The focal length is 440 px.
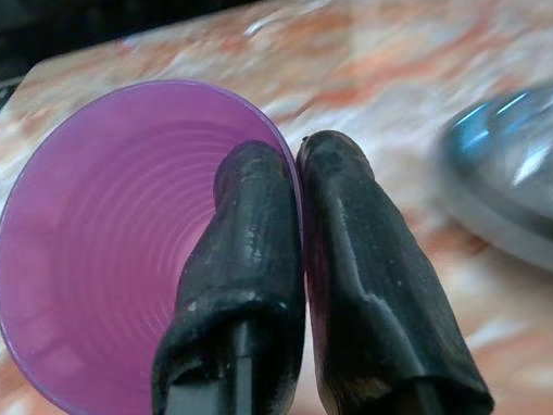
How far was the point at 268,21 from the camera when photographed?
0.70 meters

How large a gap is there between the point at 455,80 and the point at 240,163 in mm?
377

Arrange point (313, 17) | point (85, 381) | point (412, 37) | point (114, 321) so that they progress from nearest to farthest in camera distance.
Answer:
point (85, 381), point (114, 321), point (412, 37), point (313, 17)

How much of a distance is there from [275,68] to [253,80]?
0.04 m

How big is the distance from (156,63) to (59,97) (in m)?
0.14

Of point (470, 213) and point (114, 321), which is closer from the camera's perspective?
point (114, 321)

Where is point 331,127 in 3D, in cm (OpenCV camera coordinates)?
(4.7, -6.8, 37.4)

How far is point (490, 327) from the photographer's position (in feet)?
0.65

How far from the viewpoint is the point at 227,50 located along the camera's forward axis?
2.027 ft

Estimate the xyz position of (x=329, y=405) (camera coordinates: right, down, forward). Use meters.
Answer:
(0.009, 0.034, 0.075)

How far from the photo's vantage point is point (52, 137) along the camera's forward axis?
110mm

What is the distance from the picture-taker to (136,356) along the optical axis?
11.7 cm

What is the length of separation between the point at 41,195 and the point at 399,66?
41.0 centimetres

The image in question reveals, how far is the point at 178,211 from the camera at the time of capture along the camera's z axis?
144 millimetres

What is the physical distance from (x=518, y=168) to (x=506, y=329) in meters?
0.09

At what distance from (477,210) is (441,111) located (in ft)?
0.54

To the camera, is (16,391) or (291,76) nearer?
(16,391)

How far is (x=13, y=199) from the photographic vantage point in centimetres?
10.6

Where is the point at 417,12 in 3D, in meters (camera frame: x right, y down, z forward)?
(0.190, -0.263, 0.585)

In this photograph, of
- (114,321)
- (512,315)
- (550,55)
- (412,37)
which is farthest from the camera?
(412,37)

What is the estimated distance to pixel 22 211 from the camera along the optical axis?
0.11m

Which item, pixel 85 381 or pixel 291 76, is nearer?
pixel 85 381

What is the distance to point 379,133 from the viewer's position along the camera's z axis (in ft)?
1.16
